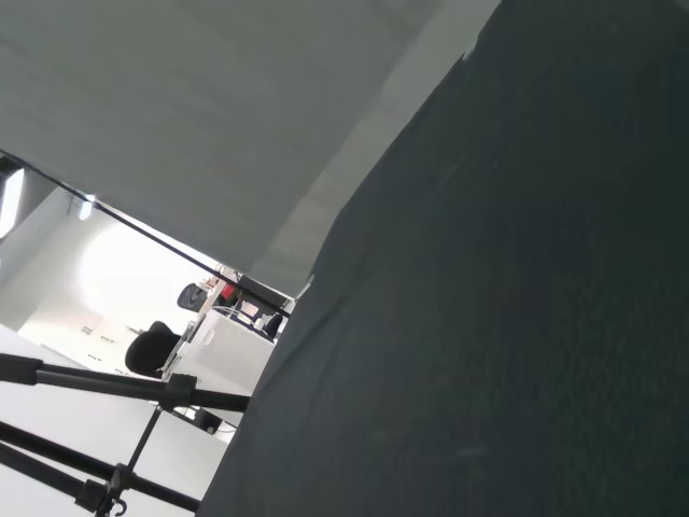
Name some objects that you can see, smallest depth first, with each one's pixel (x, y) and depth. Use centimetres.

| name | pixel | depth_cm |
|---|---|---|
| gray fabric backdrop | [495, 321] | 27.4 |
| black tripod | [100, 499] | 83.6 |
| white desk | [225, 355] | 284.5 |
| black office chair | [150, 351] | 357.4 |
| black office chair | [193, 297] | 860.6 |

